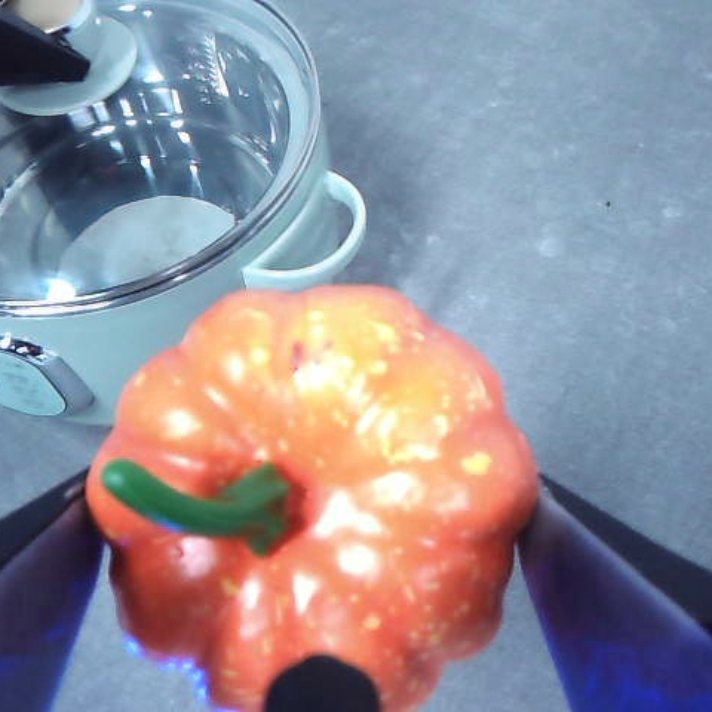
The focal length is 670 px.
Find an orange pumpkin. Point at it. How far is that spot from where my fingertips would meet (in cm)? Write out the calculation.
Where the fingertips would meet: pixel (310, 482), depth ≈ 13.4 cm
Orange pumpkin: pixel (330, 491), depth ≈ 9.7 cm
Forward = object depth - fingertip depth = 9.7 - 13.4 = -3.7 cm
Right of the fingertips ≈ 0.3 cm
Down from the fingertips ≈ -0.6 cm
Total distance = sqrt(forward^2 + right^2 + down^2) = sqrt((-3.7)^2 + 0.3^2 + (-0.6)^2) = 3.8 cm
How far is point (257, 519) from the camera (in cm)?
9.2
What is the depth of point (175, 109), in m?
0.43
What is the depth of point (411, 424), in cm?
9.7
